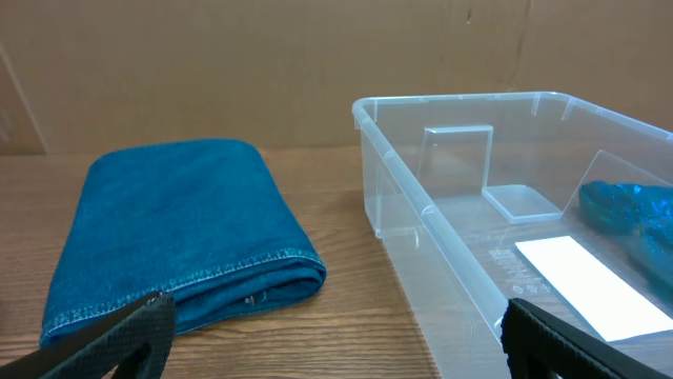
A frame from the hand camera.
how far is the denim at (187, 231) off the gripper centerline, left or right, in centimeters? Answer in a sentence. Lining my fingers up with the denim at (187, 231) takes a sideways move of 13.6 cm to the left.
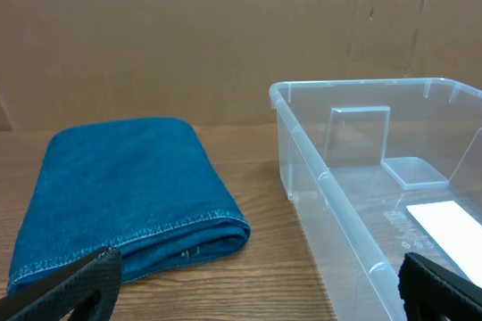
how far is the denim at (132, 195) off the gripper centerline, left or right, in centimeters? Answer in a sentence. Lining my fingers up with the denim at (132, 195) takes a sideways move of 13.6 cm to the left.
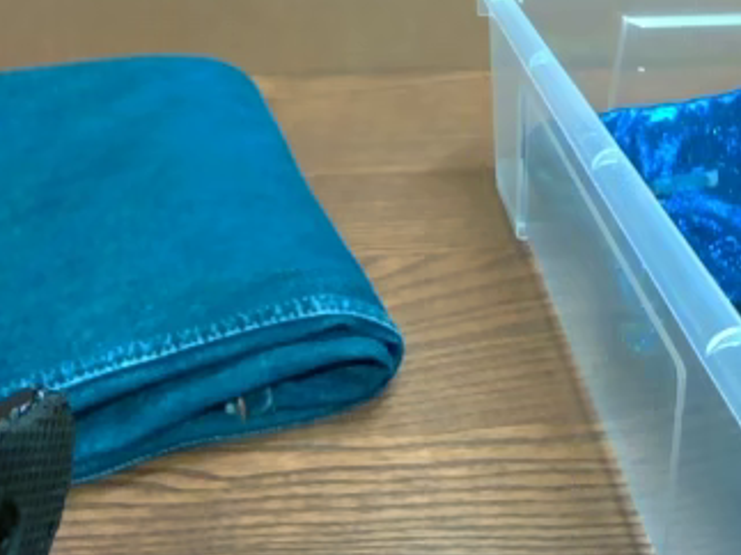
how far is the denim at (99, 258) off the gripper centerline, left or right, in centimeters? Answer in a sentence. Lining my fingers up with the denim at (99, 258) takes a sideways move of 13.6 cm to the left.
